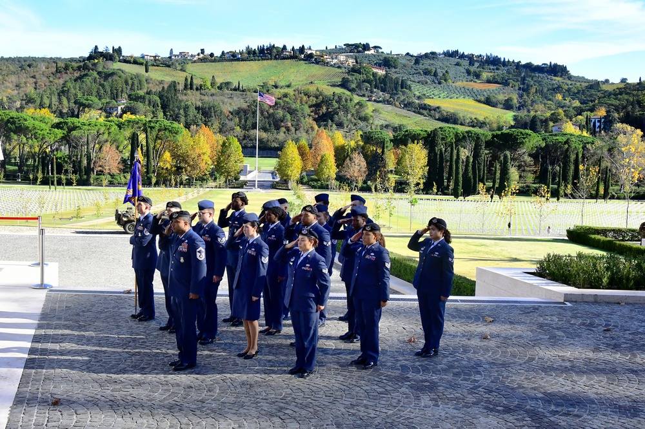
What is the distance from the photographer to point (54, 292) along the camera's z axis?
10.9 meters

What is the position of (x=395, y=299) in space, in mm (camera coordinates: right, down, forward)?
(1395, 1629, 11398)

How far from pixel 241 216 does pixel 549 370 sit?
451cm

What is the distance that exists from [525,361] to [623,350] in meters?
1.62

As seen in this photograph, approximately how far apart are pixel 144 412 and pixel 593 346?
5.97 m

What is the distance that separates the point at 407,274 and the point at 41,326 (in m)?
9.05

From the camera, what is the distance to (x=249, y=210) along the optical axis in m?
40.3

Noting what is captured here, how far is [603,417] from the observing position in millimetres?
5688

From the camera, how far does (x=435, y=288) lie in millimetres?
7613

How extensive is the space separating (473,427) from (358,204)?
3751 millimetres

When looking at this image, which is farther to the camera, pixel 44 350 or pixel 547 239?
pixel 547 239

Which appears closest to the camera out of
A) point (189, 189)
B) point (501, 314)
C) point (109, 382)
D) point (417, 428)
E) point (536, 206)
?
point (417, 428)

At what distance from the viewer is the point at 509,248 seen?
24938 millimetres

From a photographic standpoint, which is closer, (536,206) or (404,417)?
(404,417)

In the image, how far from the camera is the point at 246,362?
281 inches

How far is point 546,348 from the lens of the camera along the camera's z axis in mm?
8031

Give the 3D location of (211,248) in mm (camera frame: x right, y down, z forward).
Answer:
(-1500, 468, 8109)

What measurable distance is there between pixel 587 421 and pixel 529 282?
263 inches

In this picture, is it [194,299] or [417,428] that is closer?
[417,428]

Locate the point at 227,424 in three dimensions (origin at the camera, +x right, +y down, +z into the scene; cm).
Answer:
(-84, 186, 531)

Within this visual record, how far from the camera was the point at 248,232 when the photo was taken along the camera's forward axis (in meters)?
7.11

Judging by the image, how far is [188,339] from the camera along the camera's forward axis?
6.73 metres

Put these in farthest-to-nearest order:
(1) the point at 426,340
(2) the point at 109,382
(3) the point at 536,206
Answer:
1. (3) the point at 536,206
2. (1) the point at 426,340
3. (2) the point at 109,382
